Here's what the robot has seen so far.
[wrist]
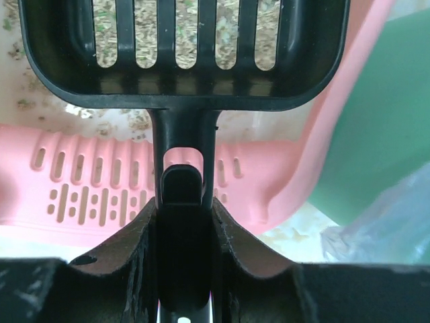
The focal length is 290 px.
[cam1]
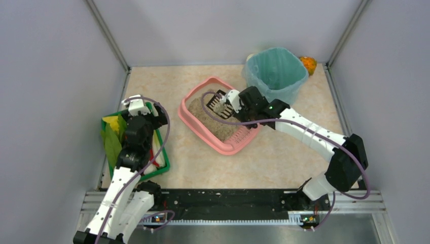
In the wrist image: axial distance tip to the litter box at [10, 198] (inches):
0.6
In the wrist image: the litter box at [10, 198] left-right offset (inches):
left by 4.2
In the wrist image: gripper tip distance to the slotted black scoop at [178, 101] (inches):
2.6
